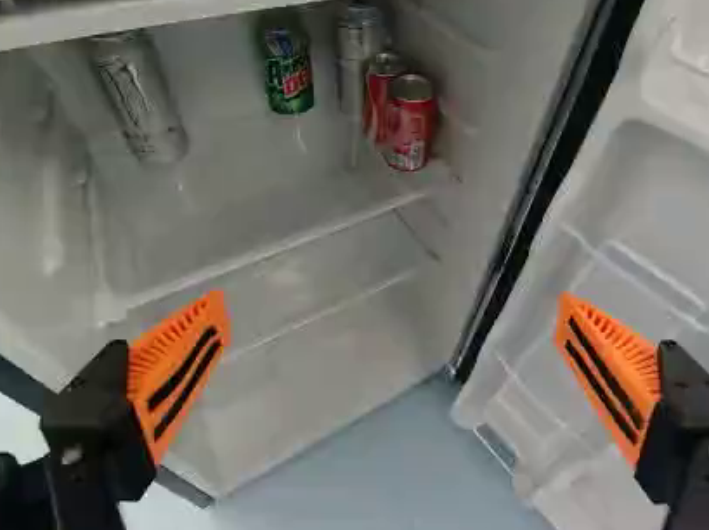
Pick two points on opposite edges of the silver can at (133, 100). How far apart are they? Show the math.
Real span ≈ 5.7 cm
Edges: (114, 107), (167, 88)
Span in the image = √((167 - 114)² + (107 - 88)²) = 56 px
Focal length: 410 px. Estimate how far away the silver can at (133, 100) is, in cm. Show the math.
Depth = focal length × real span / span in the image = 410 × 5.7 / 56 = 41.7 cm
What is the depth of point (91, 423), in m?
0.105
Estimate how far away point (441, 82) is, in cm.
46.6
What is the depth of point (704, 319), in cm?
27.5
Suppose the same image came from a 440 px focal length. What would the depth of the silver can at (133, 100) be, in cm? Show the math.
Depth = focal length × real span / span in the image = 440 × 5.7 / 56 = 44.8 cm
